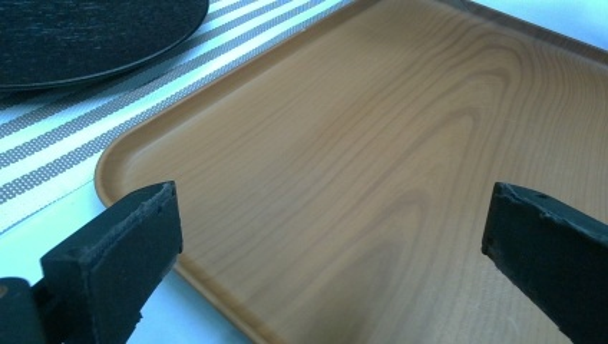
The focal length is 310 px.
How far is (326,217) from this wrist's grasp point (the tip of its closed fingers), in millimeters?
50

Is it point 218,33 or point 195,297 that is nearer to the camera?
point 195,297

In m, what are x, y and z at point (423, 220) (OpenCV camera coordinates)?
(0.064, 0.025, 0.166)

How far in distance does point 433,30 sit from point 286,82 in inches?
6.82

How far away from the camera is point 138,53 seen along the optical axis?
0.205m

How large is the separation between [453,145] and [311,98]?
10.0 cm

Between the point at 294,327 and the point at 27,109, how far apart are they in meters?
0.199

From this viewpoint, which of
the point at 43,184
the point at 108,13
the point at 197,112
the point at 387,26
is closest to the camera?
the point at 43,184

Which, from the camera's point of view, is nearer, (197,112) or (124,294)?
(124,294)

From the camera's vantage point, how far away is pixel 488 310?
5.51 inches

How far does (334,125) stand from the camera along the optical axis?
20.3 centimetres

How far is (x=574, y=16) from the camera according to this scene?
14.20 inches

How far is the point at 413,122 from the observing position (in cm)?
21.3

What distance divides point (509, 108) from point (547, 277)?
208mm

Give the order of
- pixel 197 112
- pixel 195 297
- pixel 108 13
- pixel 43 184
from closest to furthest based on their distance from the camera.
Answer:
pixel 195 297 → pixel 43 184 → pixel 197 112 → pixel 108 13

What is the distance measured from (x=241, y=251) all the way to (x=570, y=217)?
0.392ft

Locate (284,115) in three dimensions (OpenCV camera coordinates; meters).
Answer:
(-0.013, -0.037, 0.204)

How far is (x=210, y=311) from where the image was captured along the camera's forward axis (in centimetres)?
12.8

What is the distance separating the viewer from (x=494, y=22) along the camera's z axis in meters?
0.323

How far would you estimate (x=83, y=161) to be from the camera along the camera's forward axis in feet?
0.552

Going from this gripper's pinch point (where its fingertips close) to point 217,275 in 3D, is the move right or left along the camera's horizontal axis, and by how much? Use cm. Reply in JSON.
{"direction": "left", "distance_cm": 4.8}

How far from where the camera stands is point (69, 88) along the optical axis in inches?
7.88

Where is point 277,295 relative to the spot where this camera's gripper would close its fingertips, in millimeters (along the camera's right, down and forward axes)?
(-21, 46, 20)

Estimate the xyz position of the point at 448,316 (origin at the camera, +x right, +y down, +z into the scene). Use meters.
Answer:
(0.063, 0.063, 0.136)

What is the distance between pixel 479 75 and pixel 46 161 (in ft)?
1.017

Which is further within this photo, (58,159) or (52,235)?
(58,159)

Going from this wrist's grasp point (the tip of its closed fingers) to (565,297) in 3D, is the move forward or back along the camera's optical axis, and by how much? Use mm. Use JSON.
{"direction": "back", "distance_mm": 48}
